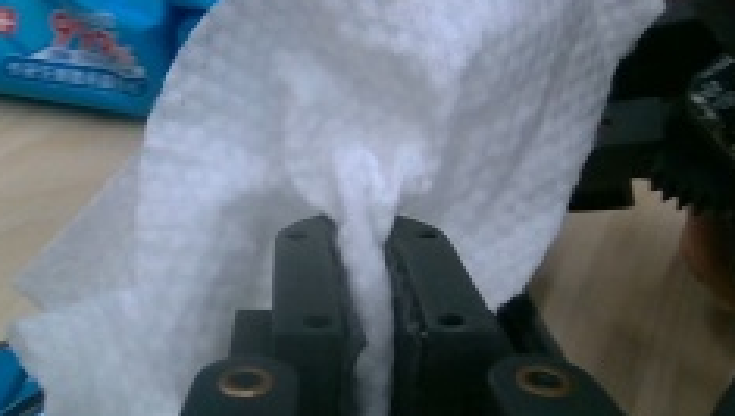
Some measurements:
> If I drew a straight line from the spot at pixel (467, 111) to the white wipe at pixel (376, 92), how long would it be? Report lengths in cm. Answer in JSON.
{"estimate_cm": 1.2}
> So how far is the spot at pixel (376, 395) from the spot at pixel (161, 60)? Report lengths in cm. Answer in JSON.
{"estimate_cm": 13.0}
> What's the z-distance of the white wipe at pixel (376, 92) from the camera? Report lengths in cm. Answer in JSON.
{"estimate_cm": 8.8}
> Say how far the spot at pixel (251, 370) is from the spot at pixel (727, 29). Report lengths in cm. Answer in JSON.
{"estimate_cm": 10.0}
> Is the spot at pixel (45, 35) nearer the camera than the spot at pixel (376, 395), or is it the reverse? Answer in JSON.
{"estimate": "spot at pixel (376, 395)"}
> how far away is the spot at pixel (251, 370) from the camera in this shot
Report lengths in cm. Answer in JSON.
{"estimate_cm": 6.1}
